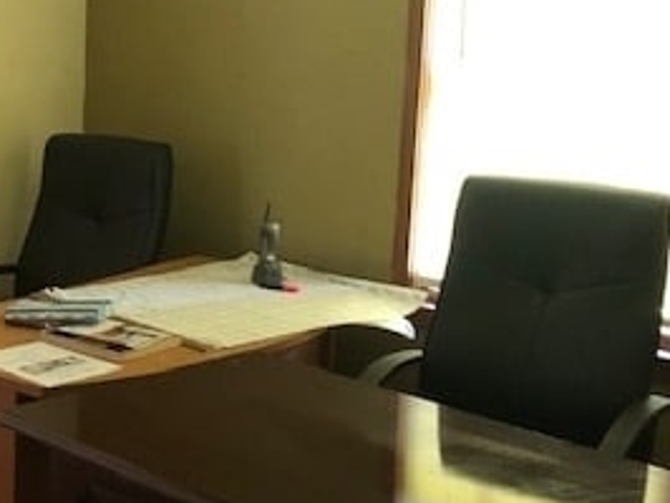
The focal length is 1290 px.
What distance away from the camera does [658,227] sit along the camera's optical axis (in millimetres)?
2838

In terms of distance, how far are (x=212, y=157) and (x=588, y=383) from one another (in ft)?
5.60

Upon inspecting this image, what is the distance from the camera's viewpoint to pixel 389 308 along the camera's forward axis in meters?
3.49

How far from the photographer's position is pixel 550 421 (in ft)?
9.54

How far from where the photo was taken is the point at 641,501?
2.09 meters

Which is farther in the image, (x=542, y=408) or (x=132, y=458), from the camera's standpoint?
(x=542, y=408)

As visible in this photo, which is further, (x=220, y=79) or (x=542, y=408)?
(x=220, y=79)

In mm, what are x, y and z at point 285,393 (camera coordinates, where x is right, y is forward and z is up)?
(-98, 2554, -281)

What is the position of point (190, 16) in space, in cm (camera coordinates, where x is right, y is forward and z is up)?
(-47, 414, 76)

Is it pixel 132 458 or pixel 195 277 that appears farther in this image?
pixel 195 277

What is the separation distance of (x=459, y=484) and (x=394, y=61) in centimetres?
184

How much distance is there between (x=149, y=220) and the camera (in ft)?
12.6

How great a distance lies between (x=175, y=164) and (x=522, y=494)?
7.80 ft

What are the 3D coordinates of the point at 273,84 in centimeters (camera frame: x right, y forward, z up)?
(-19, 397, 51)

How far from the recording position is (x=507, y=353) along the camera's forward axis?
2.96 m

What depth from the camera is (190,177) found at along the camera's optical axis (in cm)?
424

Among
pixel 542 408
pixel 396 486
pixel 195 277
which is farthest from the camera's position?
pixel 195 277

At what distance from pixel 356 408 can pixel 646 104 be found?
4.14ft

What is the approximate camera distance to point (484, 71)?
3.56m

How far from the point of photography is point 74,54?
444cm

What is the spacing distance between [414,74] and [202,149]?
85 centimetres

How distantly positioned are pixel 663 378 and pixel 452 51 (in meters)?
1.04

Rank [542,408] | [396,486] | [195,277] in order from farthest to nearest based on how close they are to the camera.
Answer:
1. [195,277]
2. [542,408]
3. [396,486]
